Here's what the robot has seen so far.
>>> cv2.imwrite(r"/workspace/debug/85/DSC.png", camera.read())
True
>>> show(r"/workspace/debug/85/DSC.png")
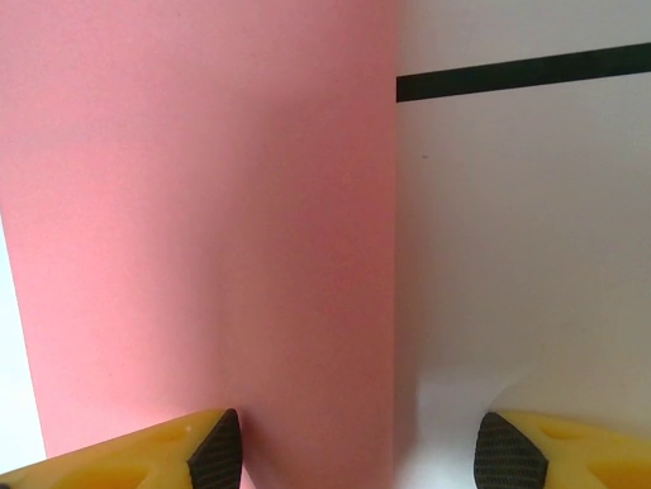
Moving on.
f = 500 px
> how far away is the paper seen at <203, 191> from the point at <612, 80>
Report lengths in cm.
roughly 6.8 centimeters
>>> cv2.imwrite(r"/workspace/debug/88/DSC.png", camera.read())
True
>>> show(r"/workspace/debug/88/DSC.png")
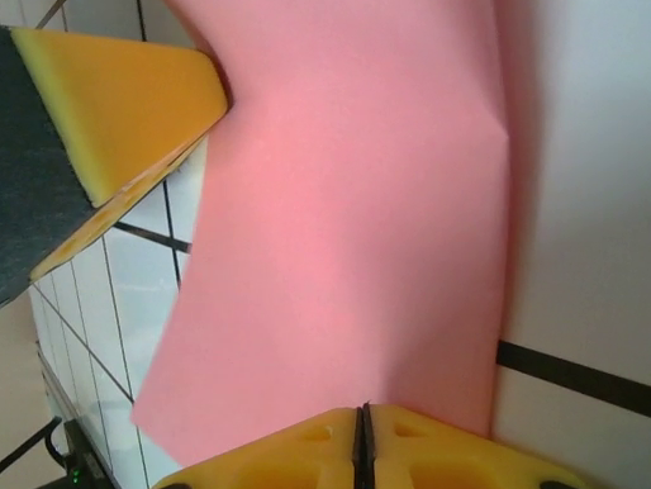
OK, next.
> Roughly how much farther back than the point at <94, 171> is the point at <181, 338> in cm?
roughly 8.5 centimeters
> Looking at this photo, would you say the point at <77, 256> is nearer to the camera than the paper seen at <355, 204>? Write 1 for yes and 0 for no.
0
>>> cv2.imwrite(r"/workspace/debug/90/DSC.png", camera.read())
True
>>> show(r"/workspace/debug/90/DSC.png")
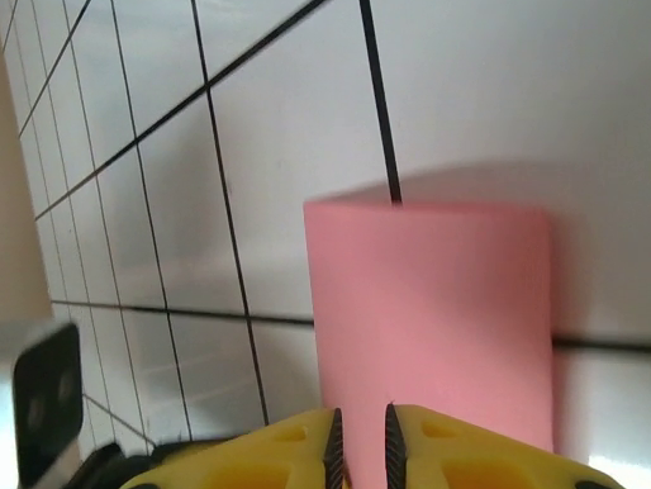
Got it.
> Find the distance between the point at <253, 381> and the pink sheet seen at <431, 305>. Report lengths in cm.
roughly 11.7 centimeters
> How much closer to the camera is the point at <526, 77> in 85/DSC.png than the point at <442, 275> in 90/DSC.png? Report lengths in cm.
5.5 centimeters
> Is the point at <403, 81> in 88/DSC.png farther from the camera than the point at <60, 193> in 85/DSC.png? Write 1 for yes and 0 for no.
0
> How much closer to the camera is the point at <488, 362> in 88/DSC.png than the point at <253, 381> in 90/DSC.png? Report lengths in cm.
14.9 centimeters
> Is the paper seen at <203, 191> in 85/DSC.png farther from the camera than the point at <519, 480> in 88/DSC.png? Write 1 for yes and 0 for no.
1
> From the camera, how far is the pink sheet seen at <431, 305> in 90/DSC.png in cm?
roughly 13.2 centimeters
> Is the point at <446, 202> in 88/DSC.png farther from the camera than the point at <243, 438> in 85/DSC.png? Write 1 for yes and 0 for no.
0
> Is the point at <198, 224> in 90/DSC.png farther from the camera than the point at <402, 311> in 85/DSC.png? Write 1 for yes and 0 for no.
1
